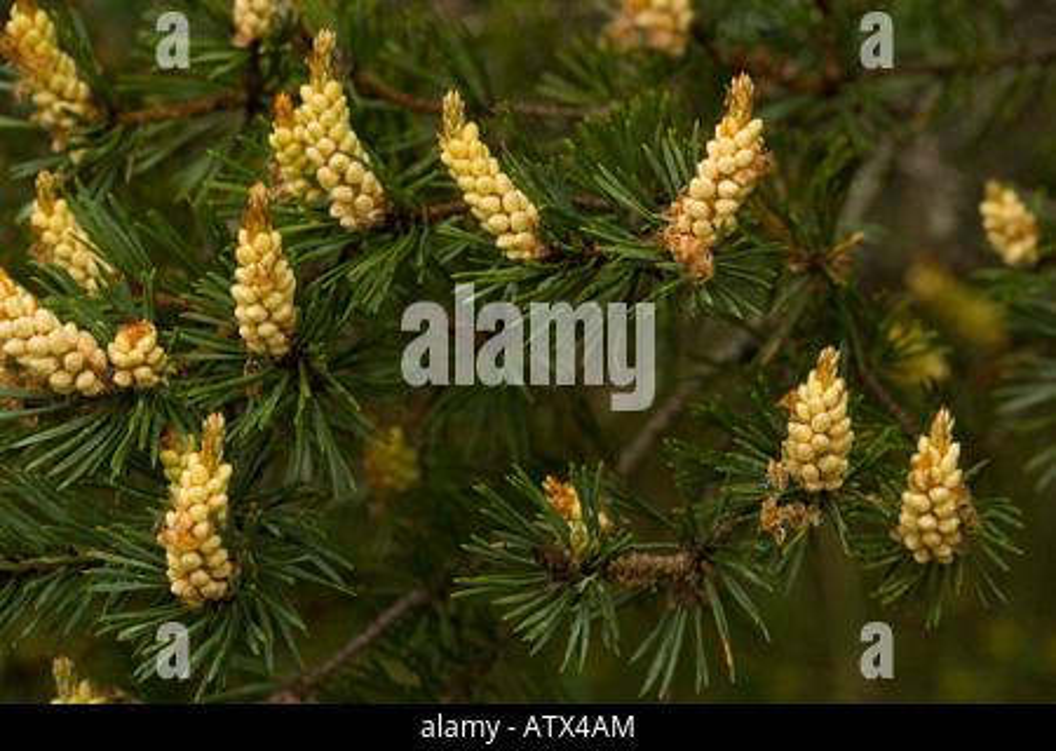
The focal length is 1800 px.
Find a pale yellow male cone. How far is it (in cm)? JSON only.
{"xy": [716, 186], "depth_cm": 32.2}
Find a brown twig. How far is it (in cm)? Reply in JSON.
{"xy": [350, 648], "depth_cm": 39.5}
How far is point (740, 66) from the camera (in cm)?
43.2
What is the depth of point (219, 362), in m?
0.342
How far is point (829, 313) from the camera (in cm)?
38.6
